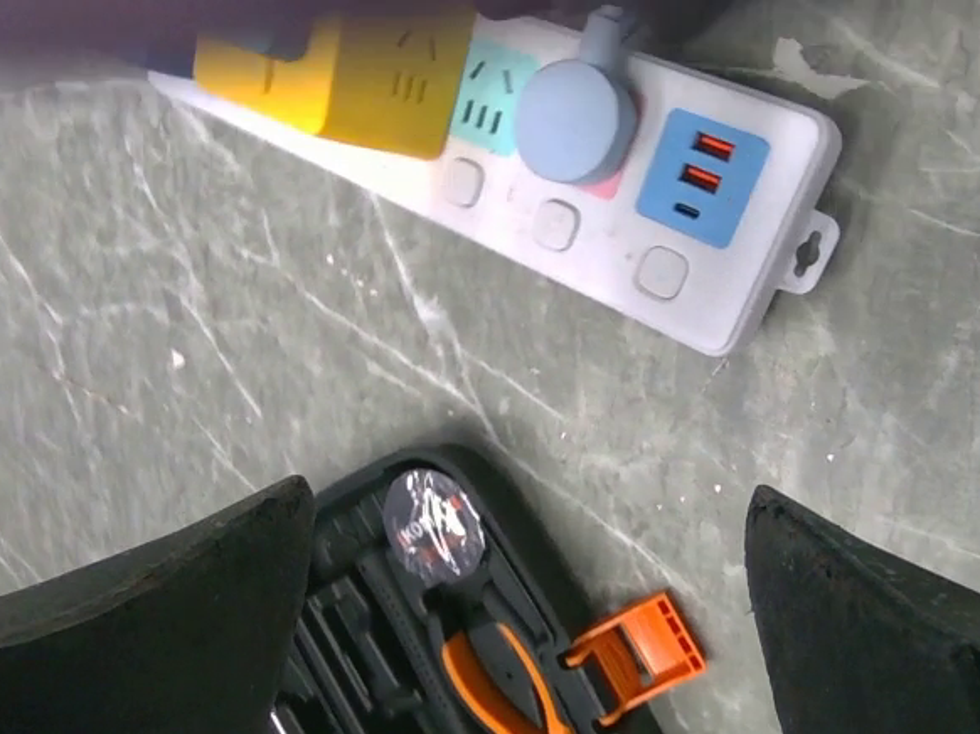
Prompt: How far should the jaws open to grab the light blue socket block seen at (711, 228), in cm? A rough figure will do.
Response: 3 centimeters

